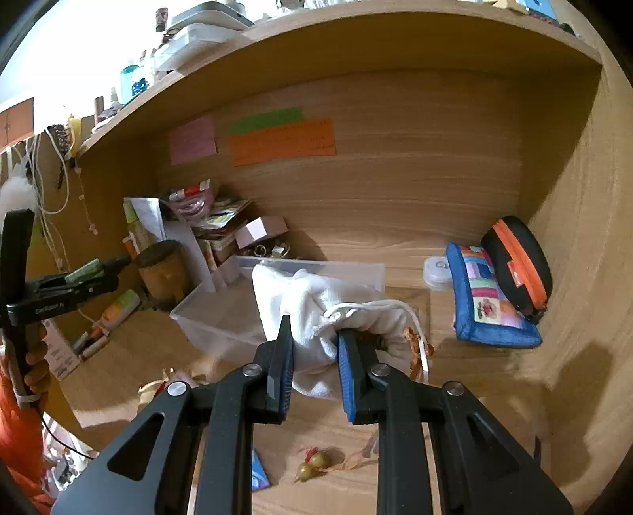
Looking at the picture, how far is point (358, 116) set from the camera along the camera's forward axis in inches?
12.77

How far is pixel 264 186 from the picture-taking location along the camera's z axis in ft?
1.46

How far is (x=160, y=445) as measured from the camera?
0.128 feet

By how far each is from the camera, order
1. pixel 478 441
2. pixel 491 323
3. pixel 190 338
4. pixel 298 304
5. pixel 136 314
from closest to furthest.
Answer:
pixel 478 441, pixel 298 304, pixel 491 323, pixel 190 338, pixel 136 314

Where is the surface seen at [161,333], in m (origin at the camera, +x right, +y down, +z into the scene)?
(-0.270, 0.125, 0.365)

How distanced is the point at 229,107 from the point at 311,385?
469 millimetres

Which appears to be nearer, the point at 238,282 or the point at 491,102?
the point at 491,102

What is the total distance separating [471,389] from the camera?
20.7cm

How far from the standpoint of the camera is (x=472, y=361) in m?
0.24

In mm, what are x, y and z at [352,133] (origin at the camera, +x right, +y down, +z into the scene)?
(63, -205, 343)

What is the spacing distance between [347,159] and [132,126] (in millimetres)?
382

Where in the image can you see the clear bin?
(245, 312)

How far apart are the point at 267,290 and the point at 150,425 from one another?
90 mm

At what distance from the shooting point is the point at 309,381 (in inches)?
3.98

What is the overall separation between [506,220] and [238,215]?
0.45 meters

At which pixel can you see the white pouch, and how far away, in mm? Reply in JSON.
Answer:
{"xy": [336, 317], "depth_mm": 100}

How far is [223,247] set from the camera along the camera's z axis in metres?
0.42

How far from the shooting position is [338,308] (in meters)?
0.10
